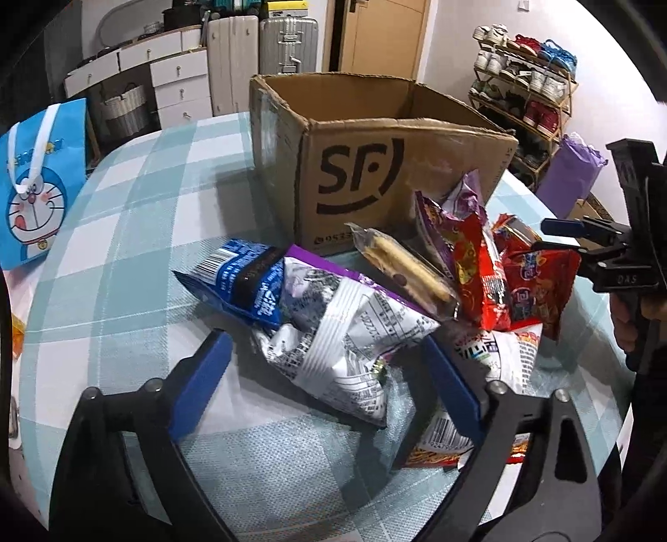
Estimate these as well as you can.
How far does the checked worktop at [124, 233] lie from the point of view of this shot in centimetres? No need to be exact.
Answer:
23 cm
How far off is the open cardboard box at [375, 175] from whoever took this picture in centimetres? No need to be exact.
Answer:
17 cm
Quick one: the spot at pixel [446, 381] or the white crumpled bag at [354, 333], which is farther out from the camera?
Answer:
The white crumpled bag at [354, 333]
